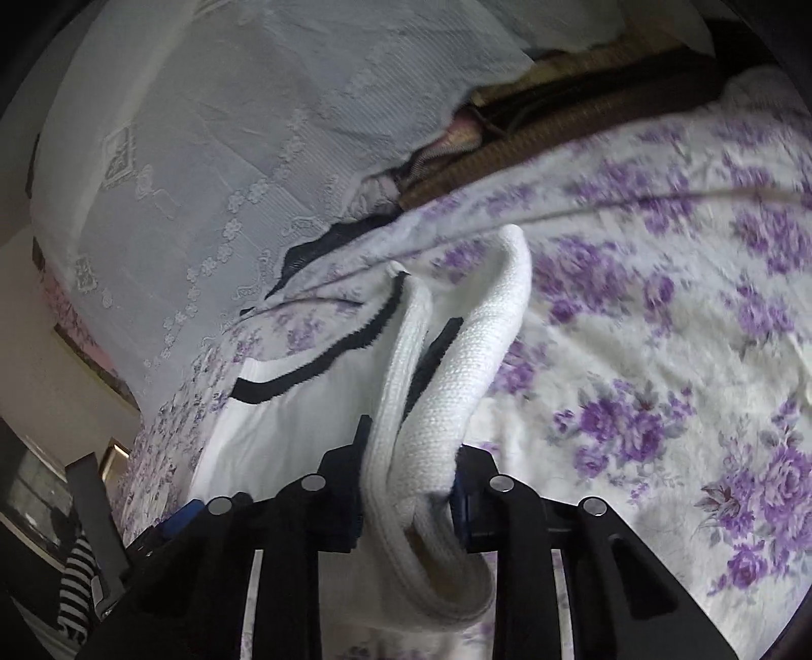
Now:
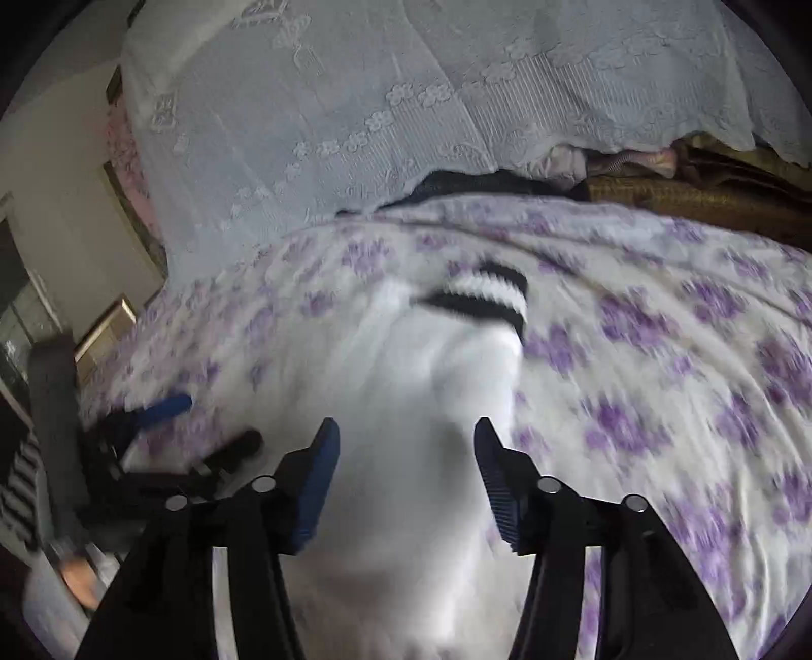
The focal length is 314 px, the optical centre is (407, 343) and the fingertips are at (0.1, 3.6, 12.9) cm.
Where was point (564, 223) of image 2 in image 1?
[345, 263]
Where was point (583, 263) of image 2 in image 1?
[358, 290]
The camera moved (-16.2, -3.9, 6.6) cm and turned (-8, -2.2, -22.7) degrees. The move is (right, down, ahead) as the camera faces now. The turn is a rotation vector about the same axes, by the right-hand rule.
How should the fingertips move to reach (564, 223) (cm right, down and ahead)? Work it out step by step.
Match in image 1: (345, 263)
Lens distortion: too large to triangulate
Depth ≈ 26.5 cm
Right of the camera ≈ 15.5 cm
Down from the camera ≈ -11.9 cm
Offset = (right, down, depth) - fingertips = (15.5, -11.9, 26.5) - (0.1, 3.6, 12.9) = (15.4, -15.5, 13.6) cm
Would closing now pinch that exact spot? no
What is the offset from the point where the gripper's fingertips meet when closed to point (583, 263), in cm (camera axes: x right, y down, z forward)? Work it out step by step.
Match in image 1: (358, 290)
Lens distortion: too large to triangulate
Depth ≈ 24.0 cm
Right of the camera ≈ 15.6 cm
Down from the camera ≈ -7.1 cm
Offset = (right, down, depth) - fingertips = (15.6, -7.1, 24.0) - (0.1, 3.6, 12.9) = (15.5, -10.7, 11.1) cm
Would closing now pinch that exact spot? no
